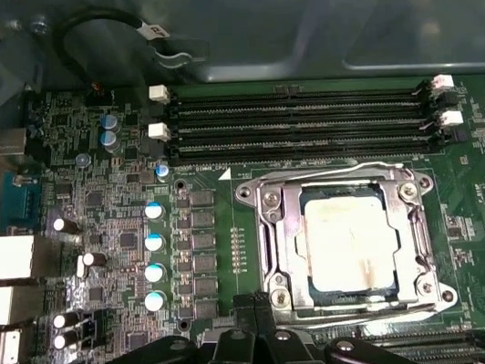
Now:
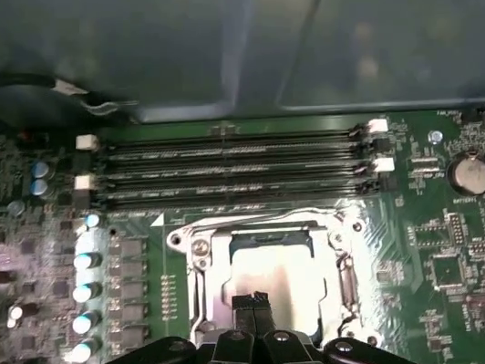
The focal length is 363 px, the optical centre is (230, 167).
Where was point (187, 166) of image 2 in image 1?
[253, 122]
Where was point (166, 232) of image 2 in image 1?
[234, 185]
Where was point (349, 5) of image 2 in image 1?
out of view
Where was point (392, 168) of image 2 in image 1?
[461, 120]
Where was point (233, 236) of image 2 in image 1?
[303, 189]
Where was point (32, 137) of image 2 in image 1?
[102, 90]
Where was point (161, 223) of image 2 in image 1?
[229, 177]
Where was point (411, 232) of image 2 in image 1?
[479, 189]
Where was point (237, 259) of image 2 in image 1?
[308, 211]
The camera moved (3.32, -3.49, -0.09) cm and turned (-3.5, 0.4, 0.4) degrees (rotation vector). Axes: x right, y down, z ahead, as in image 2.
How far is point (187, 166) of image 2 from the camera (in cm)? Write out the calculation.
In image 1: (253, 122)
Lens distortion: small
With the camera's turn undone = (253, 122) rotated by (3.5, -0.4, -0.4) degrees = (250, 99)
Parallax in y = 99 - 166 = -67 px
Pixels from centre = 99 - 167 = -68 px
Depth = (focal length * move down - pixels from centre * move ahead) / parallax = (363 * (-3.49) - (-68) * (-0.09)) / (-67) = (-1266.87 - 6.12) / (-67) = -1272.99 / (-67) = 19.0 cm
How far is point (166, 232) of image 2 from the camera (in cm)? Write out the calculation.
In image 1: (234, 185)
Lens distortion: small
With the camera's turn undone = (234, 185) rotated by (3.5, -0.4, -0.4) degrees = (232, 163)
Parallax in y = 163 - 232 = -69 px
Pixels from centre = 163 - 167 = -4 px
Depth = (focal length * move down - pixels from centre * move ahead) / parallax = (363 * (-3.49) - (-4) * (-0.09)) / (-69) = (-1266.87 - 0.36) / (-69) = -1267.23 / (-69) = 18.4 cm
